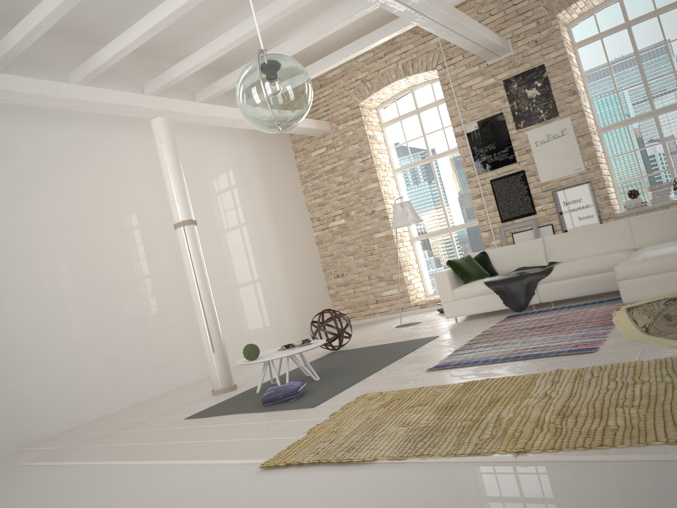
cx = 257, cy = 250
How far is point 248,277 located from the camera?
9357 millimetres

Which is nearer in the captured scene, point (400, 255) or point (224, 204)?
point (224, 204)

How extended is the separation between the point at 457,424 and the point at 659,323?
216 cm

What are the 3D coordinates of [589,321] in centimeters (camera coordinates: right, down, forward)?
(297, 63, 526)

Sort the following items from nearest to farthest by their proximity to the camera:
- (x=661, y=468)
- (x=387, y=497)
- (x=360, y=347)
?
(x=661, y=468), (x=387, y=497), (x=360, y=347)

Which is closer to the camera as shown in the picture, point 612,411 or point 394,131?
point 612,411

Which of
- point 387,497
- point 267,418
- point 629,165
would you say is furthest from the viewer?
point 629,165

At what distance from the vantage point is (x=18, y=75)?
7023mm

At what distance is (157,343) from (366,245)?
4419 millimetres

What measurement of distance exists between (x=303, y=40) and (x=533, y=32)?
132 inches

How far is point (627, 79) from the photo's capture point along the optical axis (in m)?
8.37

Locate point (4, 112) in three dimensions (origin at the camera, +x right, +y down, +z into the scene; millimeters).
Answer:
(-2900, -1588, 6775)

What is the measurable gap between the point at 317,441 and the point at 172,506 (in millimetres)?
934

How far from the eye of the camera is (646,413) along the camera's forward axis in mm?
2645

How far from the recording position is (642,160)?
8343 millimetres

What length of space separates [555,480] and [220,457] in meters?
2.05

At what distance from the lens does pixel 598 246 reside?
22.8 ft

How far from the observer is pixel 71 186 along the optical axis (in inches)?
285

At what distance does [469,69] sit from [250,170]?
3.79 metres

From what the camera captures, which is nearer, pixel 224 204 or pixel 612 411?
pixel 612 411

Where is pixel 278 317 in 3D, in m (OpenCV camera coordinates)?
(0.34, 1.09, 9.68)

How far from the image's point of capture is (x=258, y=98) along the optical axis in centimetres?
361

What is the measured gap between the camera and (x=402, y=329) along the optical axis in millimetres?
8093
